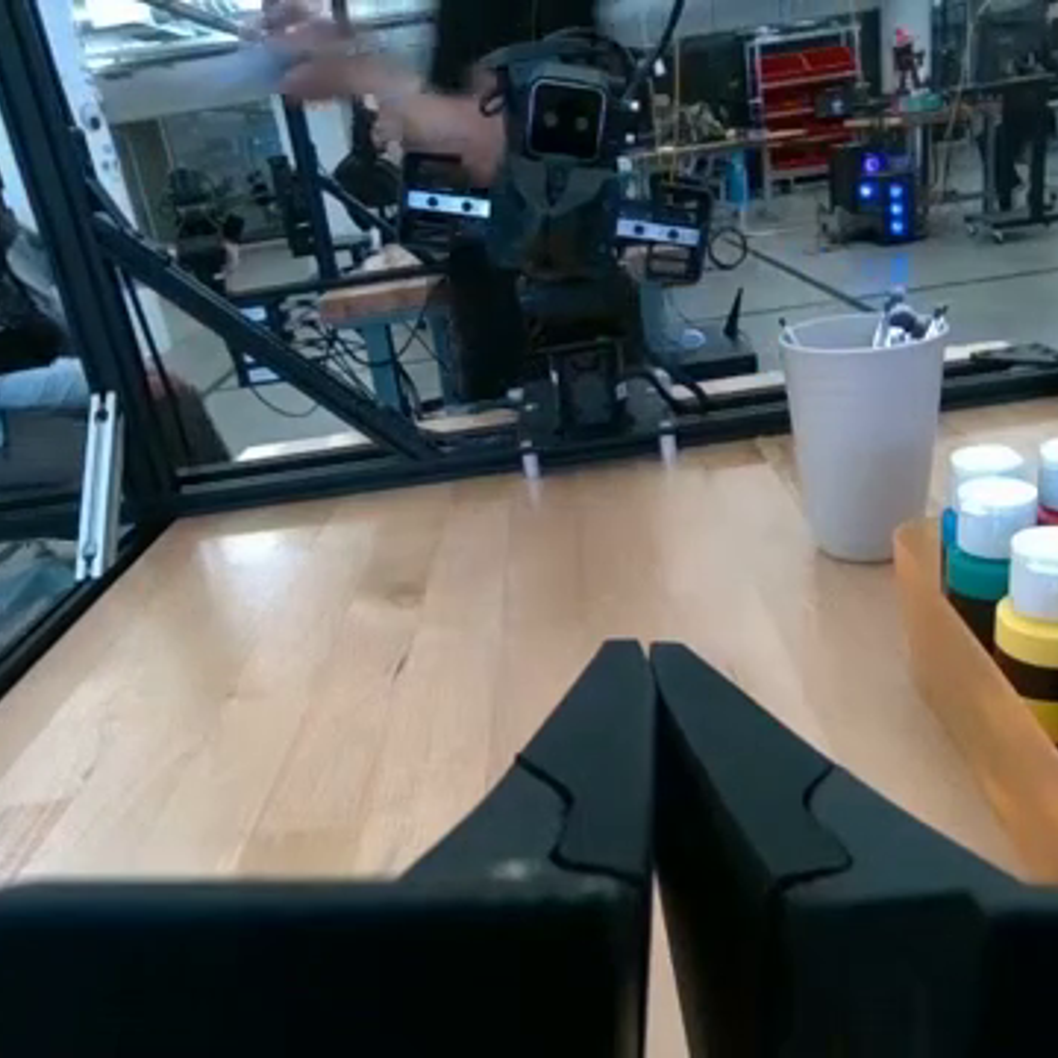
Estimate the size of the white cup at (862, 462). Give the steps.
Real size: about 13.8 cm
Edges: (862, 315), (862, 559)
Apparent size = 559 - 315 = 244 px
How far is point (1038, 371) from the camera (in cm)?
74.3
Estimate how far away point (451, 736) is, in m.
0.429
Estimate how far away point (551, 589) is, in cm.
55.4
